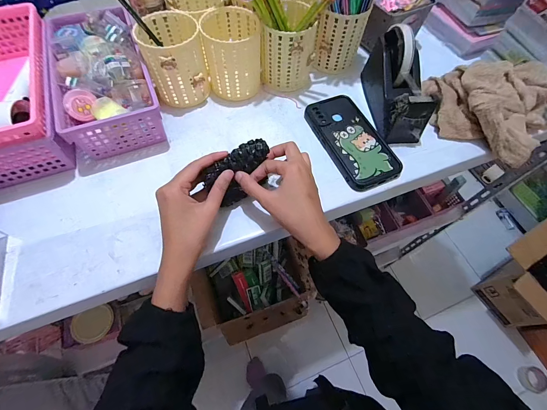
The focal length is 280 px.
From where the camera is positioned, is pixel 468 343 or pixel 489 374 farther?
pixel 468 343

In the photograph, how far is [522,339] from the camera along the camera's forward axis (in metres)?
1.28

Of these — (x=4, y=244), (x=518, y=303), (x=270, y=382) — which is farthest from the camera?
(x=518, y=303)

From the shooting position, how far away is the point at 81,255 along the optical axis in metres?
0.33

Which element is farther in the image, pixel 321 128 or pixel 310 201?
pixel 321 128

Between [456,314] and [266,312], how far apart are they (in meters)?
1.38

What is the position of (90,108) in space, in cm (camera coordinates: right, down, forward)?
(-23.5, -12.5, 36.6)

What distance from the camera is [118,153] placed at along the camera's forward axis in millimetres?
394

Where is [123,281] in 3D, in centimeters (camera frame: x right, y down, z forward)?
(-16.6, 8.5, 32.0)

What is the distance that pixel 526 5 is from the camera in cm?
40.5

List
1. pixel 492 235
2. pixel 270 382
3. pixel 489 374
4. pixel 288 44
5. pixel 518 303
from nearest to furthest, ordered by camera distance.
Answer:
pixel 489 374, pixel 288 44, pixel 270 382, pixel 518 303, pixel 492 235

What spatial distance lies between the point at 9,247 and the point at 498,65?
0.69 m

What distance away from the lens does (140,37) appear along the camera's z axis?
38.5cm

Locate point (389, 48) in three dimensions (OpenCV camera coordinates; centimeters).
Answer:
(17.0, -23.0, 40.4)

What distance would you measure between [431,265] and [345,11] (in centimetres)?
160.5

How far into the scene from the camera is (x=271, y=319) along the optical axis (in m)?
0.59

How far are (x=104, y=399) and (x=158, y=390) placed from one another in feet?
0.17

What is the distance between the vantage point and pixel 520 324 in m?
1.26

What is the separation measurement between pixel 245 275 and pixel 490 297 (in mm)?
1283

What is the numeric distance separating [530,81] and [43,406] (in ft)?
3.43

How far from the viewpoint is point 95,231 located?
0.35m

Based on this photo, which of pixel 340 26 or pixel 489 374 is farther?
pixel 340 26

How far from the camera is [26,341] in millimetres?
857
